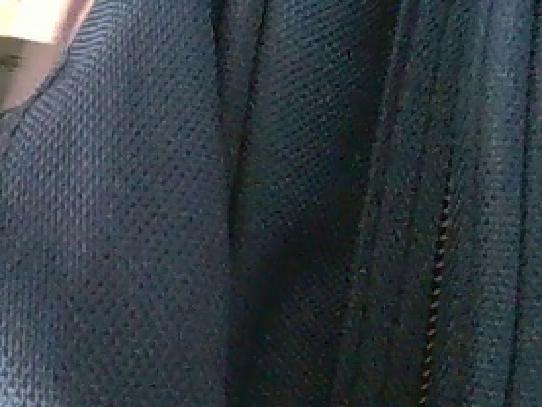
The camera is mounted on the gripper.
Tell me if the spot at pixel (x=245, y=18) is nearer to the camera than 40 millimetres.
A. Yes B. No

B

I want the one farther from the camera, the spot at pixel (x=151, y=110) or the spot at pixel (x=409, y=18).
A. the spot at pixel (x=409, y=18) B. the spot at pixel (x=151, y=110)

A

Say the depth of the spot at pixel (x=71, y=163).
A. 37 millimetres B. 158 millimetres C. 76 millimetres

C

